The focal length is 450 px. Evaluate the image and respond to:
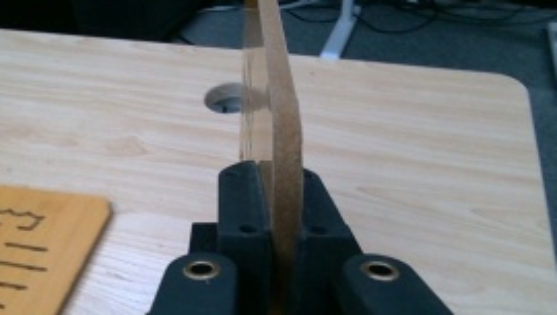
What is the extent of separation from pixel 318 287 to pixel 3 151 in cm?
38.5

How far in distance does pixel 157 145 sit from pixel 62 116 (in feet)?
0.362

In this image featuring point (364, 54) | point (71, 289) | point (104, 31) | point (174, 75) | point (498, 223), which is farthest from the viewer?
point (364, 54)

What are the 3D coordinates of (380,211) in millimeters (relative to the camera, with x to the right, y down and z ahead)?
(69, 37, 316)

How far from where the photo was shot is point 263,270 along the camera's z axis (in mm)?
79

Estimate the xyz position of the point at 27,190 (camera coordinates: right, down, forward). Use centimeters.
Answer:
(-19.3, 2.5, 32.5)

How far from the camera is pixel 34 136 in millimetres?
385

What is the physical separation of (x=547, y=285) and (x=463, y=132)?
0.139 metres

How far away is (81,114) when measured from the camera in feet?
1.340

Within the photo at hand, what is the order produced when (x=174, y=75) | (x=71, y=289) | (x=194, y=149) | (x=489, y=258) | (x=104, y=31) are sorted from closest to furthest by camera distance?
(x=71, y=289), (x=489, y=258), (x=194, y=149), (x=174, y=75), (x=104, y=31)

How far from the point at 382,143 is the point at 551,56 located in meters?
1.548

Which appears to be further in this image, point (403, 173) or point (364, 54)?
point (364, 54)

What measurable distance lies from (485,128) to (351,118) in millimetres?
104

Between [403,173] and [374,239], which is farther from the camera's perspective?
[403,173]

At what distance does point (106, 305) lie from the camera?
0.261 m

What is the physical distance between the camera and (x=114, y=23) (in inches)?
59.79

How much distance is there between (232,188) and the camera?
0.323ft

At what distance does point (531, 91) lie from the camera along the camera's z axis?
4.906 ft

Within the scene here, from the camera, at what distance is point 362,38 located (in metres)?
1.755

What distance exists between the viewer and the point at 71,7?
4.780 ft

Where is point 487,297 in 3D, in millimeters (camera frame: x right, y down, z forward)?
(119, 81, 267)

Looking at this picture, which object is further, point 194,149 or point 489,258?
point 194,149

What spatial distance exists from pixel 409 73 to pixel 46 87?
1.183ft
